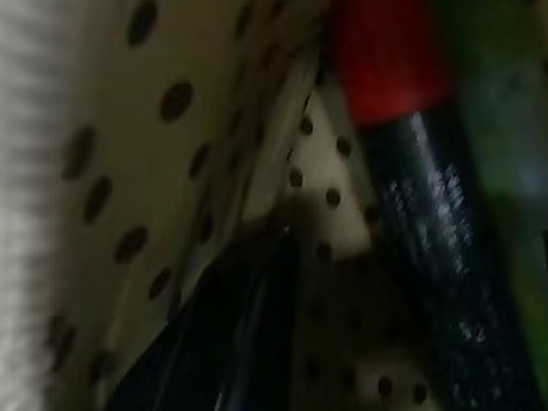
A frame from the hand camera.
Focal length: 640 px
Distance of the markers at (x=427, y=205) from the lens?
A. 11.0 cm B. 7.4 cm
A.
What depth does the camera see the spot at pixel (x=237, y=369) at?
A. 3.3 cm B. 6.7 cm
B.
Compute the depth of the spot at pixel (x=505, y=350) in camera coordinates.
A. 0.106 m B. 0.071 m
A.
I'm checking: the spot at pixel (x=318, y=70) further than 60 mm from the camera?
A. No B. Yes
B.
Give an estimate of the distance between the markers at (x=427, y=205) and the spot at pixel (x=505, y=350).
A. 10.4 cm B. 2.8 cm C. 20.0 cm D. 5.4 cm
B.
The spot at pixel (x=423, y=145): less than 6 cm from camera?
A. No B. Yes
A.
